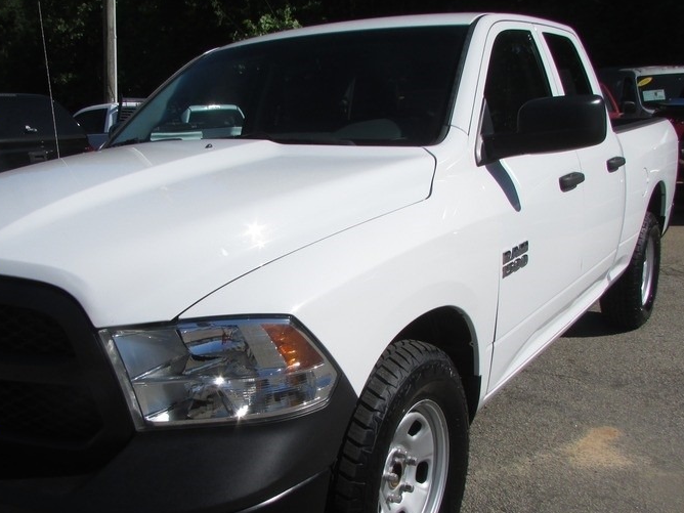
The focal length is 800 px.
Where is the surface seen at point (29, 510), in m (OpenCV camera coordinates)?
(-0.68, 0.55, 1.68)

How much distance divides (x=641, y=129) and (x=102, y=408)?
421cm

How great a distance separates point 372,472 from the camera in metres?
2.04

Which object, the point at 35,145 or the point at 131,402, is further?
the point at 35,145

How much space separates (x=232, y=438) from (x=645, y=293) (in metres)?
4.39

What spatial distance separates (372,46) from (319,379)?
183cm

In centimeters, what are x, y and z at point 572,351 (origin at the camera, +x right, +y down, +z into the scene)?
(142, 59, 502)

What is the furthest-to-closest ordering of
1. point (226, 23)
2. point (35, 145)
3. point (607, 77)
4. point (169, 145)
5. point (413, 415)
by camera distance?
point (226, 23), point (607, 77), point (35, 145), point (169, 145), point (413, 415)

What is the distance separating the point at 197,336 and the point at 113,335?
19 cm

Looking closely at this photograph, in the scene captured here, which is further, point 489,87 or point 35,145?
point 35,145

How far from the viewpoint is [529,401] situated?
4.20 m

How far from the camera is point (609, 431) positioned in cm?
380

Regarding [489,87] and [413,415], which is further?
[489,87]

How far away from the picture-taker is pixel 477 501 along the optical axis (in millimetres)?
3129

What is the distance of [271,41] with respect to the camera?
369cm

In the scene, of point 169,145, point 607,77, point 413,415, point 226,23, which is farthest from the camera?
point 226,23

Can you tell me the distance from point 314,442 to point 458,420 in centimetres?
86

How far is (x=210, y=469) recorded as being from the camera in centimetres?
168

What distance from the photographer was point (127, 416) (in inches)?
67.9

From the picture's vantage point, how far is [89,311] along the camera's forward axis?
1.73 meters

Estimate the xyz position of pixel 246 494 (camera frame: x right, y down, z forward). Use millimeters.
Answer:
(-205, 509, 1687)

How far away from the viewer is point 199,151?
113 inches

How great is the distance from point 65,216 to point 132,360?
542 mm
